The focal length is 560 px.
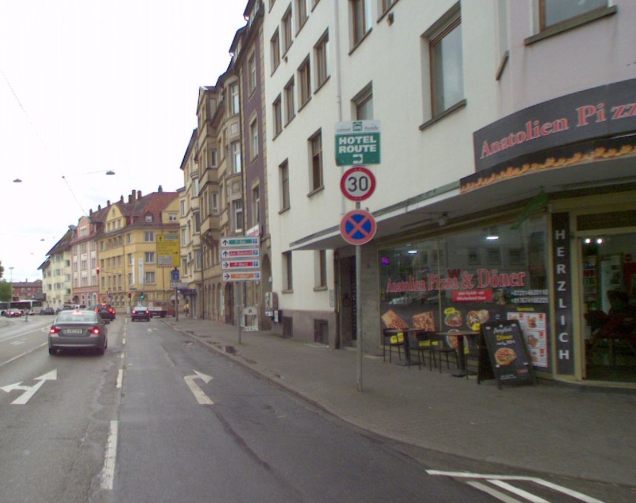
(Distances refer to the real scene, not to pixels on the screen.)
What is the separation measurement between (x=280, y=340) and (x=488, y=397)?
1232 centimetres

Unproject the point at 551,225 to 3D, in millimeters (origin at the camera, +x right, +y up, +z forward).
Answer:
(3260, 328, 9730)

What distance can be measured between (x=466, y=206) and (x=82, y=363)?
364 inches

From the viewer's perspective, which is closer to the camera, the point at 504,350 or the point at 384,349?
the point at 504,350

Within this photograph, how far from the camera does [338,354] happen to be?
15.1m

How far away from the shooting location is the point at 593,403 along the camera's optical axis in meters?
8.45

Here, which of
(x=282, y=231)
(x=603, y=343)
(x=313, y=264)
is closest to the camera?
(x=603, y=343)

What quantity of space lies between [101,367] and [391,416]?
7.68 meters

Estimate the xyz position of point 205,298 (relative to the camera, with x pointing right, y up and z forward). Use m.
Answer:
(-9.79, -3.98, 46.90)

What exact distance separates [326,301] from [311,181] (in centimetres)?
440

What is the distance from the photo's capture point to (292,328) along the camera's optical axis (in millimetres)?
22263

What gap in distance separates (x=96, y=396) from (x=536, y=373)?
704cm

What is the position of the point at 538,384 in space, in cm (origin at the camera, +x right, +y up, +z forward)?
(314, -204, 959)

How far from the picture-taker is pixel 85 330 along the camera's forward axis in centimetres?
1516

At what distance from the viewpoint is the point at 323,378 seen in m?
11.2

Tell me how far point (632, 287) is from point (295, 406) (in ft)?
22.1

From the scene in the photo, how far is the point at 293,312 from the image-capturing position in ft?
73.0

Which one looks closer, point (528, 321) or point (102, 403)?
point (102, 403)

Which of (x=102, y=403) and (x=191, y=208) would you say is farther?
(x=191, y=208)

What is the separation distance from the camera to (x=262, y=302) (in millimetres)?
27530

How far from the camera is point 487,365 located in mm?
10236

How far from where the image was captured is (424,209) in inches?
436

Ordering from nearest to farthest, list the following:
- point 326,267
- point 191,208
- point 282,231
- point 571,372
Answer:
point 571,372, point 326,267, point 282,231, point 191,208
